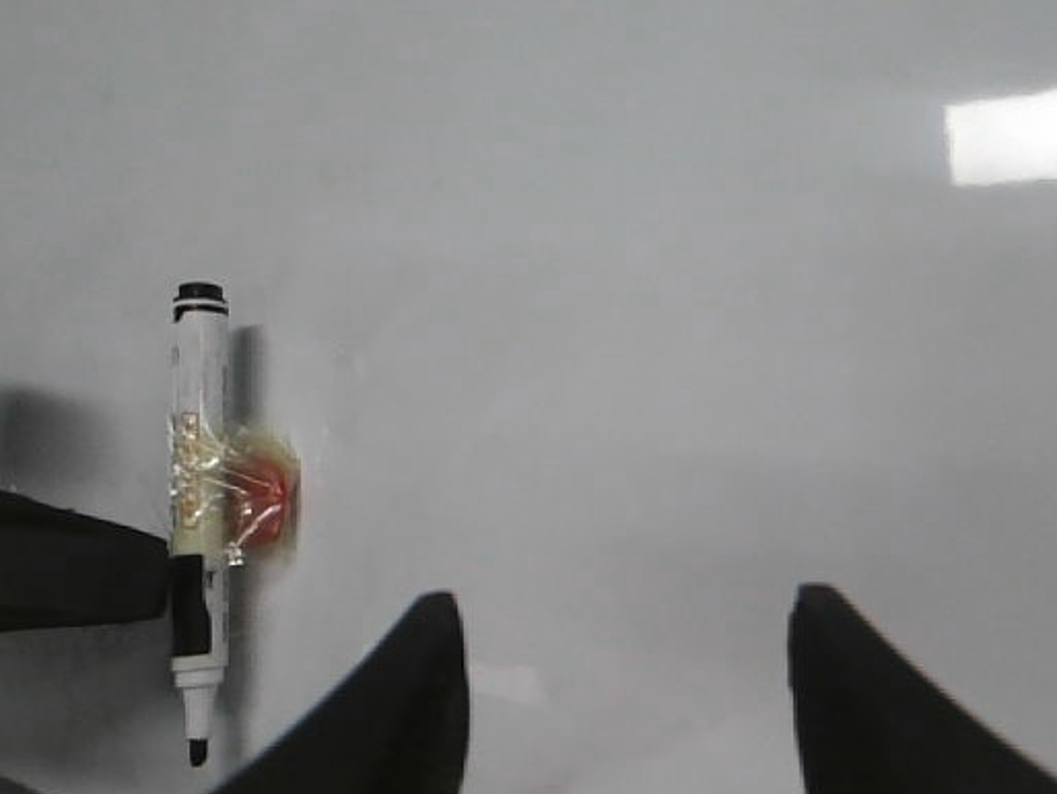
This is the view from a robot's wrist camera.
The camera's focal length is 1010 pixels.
What's your best estimate of how long the marker is in centimetres? -> ~14.7 cm
